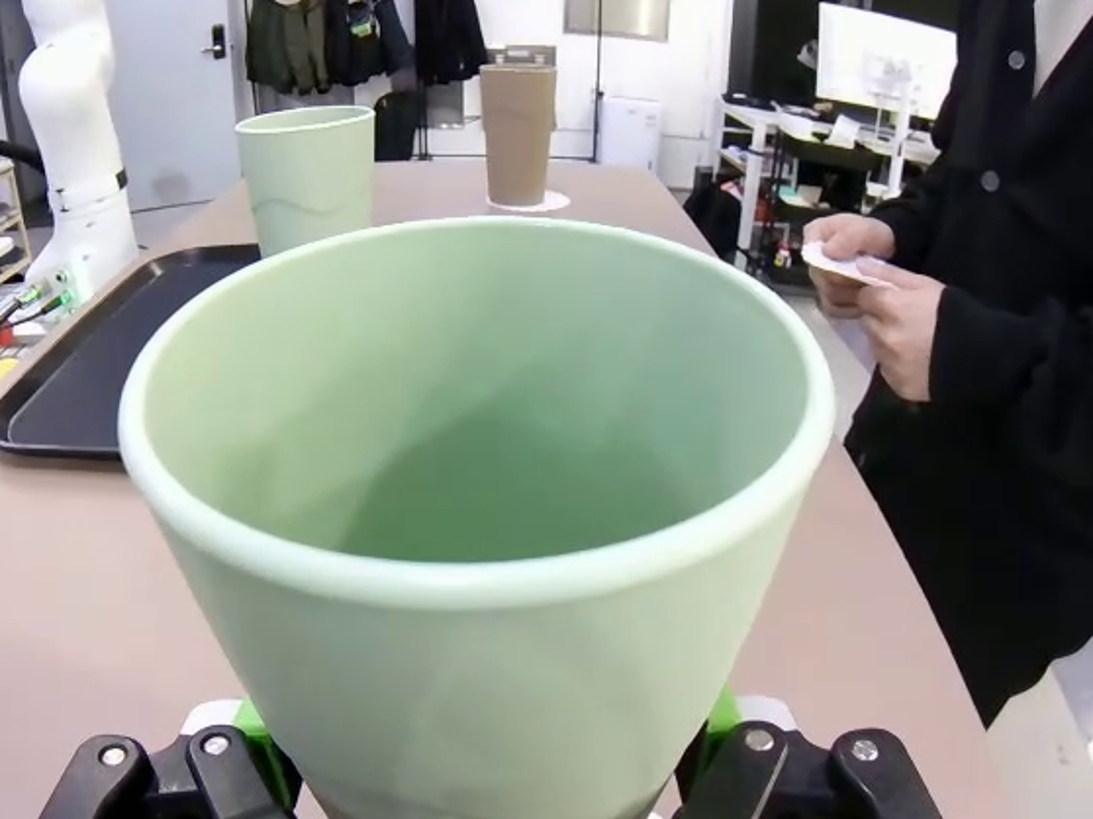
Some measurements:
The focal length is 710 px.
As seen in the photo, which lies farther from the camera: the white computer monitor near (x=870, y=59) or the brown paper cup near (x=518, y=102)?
The white computer monitor.

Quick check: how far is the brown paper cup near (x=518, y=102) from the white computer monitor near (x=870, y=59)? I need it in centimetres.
~252.3 centimetres.

